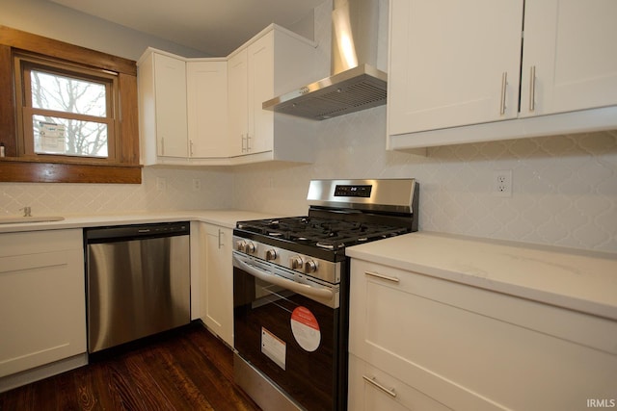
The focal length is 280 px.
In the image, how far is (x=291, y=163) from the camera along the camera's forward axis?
2.35m

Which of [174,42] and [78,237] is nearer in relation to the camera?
[78,237]

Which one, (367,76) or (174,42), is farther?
(174,42)

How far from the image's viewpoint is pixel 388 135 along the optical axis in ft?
4.36

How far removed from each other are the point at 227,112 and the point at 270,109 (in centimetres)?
76

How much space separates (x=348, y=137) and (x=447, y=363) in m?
1.45

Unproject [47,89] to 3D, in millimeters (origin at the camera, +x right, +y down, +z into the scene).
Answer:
(-2003, -896, 2188)

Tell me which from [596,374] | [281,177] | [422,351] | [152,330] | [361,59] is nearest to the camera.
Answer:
[596,374]

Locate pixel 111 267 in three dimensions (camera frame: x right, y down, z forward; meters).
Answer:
(-1.29, 0.40, 1.86)

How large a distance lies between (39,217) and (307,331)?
197cm

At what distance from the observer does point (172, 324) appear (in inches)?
84.0

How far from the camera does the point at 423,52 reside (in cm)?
119

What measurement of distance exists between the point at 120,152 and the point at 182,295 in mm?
1356

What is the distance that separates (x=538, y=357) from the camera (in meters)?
0.71

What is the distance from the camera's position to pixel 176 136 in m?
2.41

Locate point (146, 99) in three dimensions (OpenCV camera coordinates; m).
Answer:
(-1.36, -0.89, 2.39)

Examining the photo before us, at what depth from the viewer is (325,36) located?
2076 mm

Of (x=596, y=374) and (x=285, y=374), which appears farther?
(x=285, y=374)

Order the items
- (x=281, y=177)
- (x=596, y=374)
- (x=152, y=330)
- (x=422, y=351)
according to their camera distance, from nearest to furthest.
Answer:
1. (x=596, y=374)
2. (x=422, y=351)
3. (x=152, y=330)
4. (x=281, y=177)

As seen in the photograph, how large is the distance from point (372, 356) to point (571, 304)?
641 millimetres

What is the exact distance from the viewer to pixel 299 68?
81.2 inches

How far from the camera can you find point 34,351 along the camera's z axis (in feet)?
5.41

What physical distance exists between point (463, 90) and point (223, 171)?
8.19 feet
